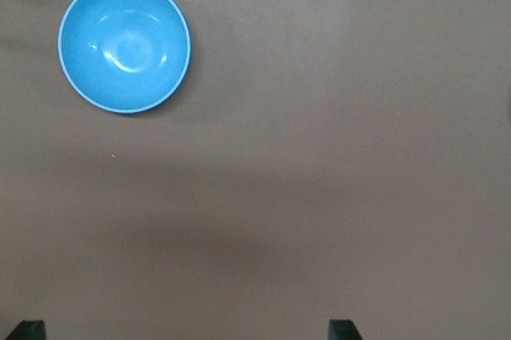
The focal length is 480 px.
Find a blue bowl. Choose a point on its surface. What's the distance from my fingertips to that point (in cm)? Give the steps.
Where the fingertips would meet: at (189, 330), depth ~ 16.4 cm
Blue bowl: at (123, 32), depth ~ 51.8 cm
Ahead = object depth - fingertip depth = 51.8 - 16.4 = 35.4 cm
Right of the fingertips ~ -9.4 cm
Down from the fingertips ~ -19.0 cm
Distance = sqrt(ahead**2 + right**2 + down**2) = sqrt(35.4**2 + (-9.4)**2 + (-19.0)**2) = 41.3 cm
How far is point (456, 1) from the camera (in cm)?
52.4
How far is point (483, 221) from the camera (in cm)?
56.3
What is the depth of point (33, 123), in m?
0.55
